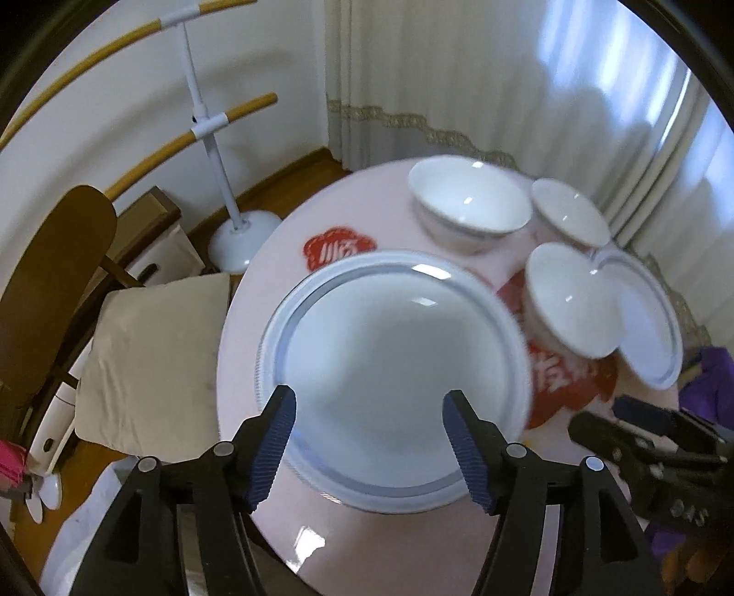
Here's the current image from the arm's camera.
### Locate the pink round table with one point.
(x=275, y=256)

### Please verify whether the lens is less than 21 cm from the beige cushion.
No.

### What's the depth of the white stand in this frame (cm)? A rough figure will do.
114 cm.

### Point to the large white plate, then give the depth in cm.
(x=390, y=366), 24 cm

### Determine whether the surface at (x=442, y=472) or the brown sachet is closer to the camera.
No brown sachet in view, so I can't say.

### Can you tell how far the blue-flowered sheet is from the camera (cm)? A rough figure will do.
This image doesn't seem to have a blue-flowered sheet in it.

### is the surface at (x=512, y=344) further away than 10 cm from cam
Yes.

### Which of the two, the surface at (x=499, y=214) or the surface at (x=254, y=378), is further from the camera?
The surface at (x=499, y=214).

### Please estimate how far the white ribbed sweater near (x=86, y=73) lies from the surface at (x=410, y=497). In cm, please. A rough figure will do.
The camera can't see the white ribbed sweater from here.

